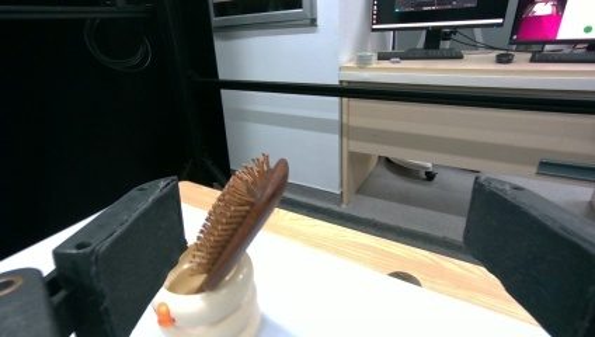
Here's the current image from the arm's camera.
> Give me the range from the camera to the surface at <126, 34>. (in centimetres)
Approximately 135.4 centimetres.
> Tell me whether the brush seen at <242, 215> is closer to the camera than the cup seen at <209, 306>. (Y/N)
Y
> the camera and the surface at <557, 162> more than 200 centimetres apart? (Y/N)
N
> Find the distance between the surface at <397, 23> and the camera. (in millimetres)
The surface at <397, 23> sits about 1530 millimetres away.
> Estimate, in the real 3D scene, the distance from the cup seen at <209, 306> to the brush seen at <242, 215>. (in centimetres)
About 10.3 centimetres, straight-line.
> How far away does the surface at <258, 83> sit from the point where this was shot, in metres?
I'd say 1.253 metres.
